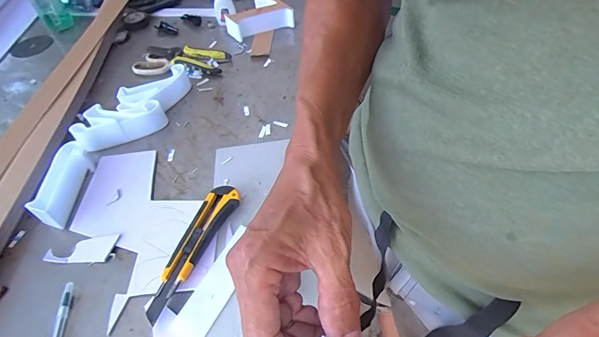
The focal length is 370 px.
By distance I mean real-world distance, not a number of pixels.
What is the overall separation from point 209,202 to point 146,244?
0.302 ft

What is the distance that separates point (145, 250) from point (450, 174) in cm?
36.6

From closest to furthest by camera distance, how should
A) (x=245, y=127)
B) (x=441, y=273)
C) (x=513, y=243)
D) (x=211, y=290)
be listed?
(x=513, y=243) → (x=441, y=273) → (x=211, y=290) → (x=245, y=127)

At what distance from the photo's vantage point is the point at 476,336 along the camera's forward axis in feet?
1.126

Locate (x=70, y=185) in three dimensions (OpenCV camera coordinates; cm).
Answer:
(-32.4, 2.5, 51.8)

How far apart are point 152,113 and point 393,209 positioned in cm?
43.3

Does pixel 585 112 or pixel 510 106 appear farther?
pixel 510 106

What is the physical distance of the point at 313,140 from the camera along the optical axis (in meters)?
0.257

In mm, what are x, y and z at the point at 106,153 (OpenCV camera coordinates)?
(-307, -23, 583)

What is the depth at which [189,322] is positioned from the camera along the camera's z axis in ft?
1.267

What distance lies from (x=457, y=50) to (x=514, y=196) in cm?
10.1

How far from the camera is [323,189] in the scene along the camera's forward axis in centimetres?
23.4

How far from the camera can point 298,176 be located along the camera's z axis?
241mm

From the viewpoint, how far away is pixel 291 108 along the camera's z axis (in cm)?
61.2

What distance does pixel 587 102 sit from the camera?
179mm

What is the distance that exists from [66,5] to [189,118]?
53.0 centimetres

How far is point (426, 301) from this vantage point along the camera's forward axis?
0.417m

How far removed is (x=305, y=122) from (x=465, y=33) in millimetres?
121

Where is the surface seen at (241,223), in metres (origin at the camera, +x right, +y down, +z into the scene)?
(-0.073, 0.069, 0.461)

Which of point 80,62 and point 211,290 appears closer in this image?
point 211,290

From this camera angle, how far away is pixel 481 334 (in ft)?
1.111

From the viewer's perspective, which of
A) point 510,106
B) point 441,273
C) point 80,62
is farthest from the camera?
point 80,62
